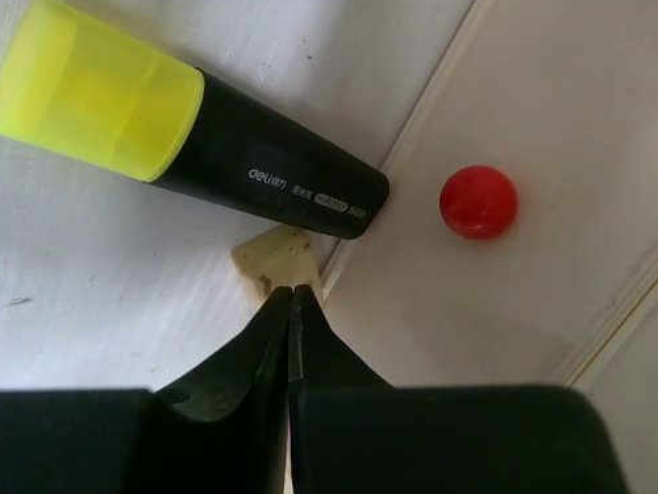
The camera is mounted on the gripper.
> For a two-finger grasp, how wide is the yellow highlighter located at (86, 92)? I need it in cm.
2.5
> Camera distance of the yellow highlighter located at (86, 92)? I need it in cm.
9.4
